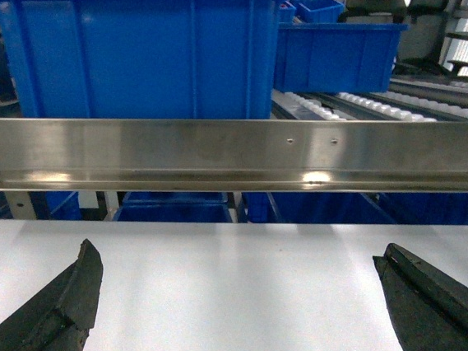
how much to nudge the hand left or right for the large blue bin at pixel column 140, row 49
Measure in meters. Roughly is fine.
0.10 m left
How far forward is the large blue bin at pixel column 140, row 49, measured from the fingertips along where the gripper points (meters)? Roughly is fine.
0.35 m
